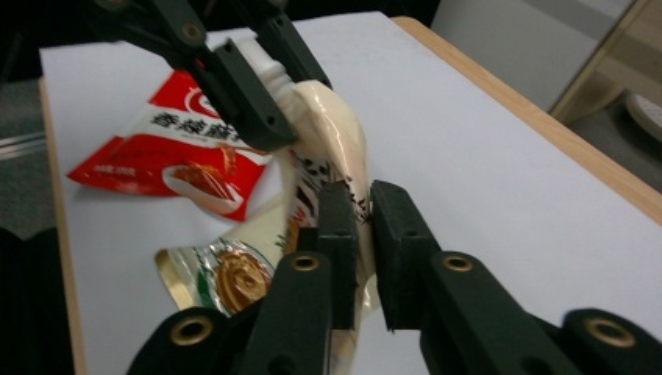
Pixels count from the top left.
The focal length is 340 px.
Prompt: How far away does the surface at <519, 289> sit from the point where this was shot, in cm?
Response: 27.7

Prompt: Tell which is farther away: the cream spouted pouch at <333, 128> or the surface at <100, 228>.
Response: surface at <100, 228>

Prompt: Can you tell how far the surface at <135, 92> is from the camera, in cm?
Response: 37.5

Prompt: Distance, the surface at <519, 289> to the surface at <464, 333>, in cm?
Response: 27.2

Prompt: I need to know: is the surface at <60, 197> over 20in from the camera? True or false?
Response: False.

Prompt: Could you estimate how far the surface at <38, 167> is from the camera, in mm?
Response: 1098

